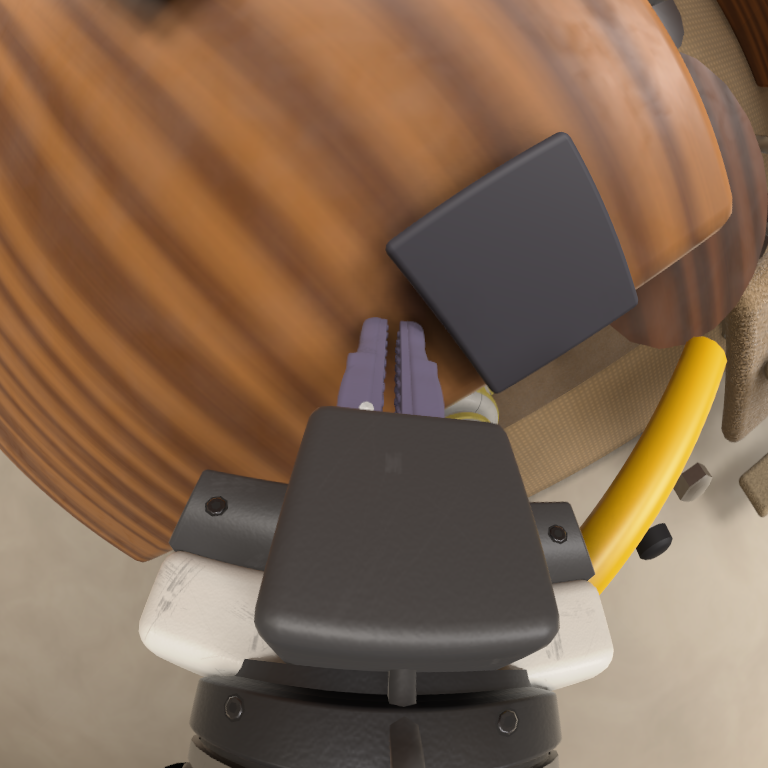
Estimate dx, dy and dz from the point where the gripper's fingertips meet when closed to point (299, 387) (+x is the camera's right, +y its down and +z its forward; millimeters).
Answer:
(-51, 26, 19)

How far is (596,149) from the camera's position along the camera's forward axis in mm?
108

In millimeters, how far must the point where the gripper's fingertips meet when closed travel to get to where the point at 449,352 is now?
31

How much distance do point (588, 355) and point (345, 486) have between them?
48.30 inches

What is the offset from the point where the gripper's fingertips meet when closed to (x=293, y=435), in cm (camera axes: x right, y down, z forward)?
(-6.1, 5.7, 4.0)

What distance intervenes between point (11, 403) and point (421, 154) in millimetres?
434

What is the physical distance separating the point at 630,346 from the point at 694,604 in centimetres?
99.4

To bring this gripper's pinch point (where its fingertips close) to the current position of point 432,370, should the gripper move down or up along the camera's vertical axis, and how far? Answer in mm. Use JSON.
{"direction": "down", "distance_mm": 19}

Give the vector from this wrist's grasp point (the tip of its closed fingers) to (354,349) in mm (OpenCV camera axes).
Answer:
(-19, 7, 5)

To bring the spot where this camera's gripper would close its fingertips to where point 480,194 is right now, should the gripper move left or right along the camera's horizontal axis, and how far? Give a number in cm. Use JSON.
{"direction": "right", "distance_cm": 3.1}

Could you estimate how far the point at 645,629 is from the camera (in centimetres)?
72.4

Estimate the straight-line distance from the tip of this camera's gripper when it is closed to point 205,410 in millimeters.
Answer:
129

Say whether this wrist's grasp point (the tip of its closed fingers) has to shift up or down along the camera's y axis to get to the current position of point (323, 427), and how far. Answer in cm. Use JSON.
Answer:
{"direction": "down", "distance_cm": 3.0}

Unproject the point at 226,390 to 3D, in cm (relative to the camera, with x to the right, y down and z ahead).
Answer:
(-9.4, 0.4, 18.8)

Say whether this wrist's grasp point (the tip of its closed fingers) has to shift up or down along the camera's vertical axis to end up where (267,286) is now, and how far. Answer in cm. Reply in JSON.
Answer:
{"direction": "up", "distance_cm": 2.3}

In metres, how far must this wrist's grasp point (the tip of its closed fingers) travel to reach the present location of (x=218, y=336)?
0.093

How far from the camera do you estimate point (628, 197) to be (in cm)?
11.9

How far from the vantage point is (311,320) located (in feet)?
0.534

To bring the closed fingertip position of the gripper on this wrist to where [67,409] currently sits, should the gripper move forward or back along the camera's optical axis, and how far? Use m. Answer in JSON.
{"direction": "forward", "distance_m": 0.035}

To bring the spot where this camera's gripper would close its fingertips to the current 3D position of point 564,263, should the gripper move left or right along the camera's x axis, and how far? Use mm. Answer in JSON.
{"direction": "right", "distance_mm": 71}
